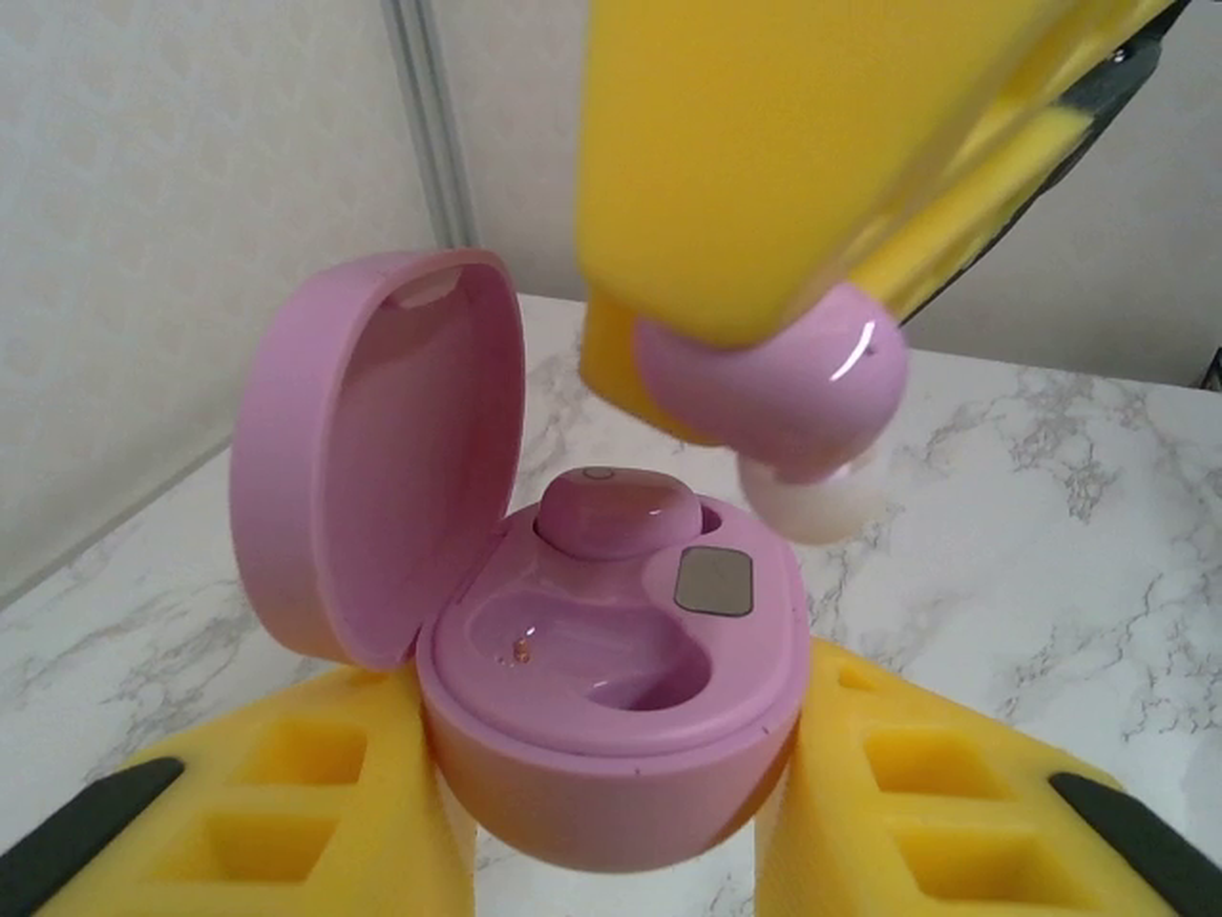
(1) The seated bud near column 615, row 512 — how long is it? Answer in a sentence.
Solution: At full length, the seated bud near column 615, row 512 measures close to 2.1 cm.
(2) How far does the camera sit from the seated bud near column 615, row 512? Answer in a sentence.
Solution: The camera is separated from the seated bud near column 615, row 512 by 9.0 cm.
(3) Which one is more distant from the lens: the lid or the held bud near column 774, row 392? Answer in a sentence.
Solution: As for the lid and the held bud near column 774, row 392, the farther away is the lid.
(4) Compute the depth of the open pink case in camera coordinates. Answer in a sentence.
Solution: The image puts the open pink case at a depth of 7.4 cm.
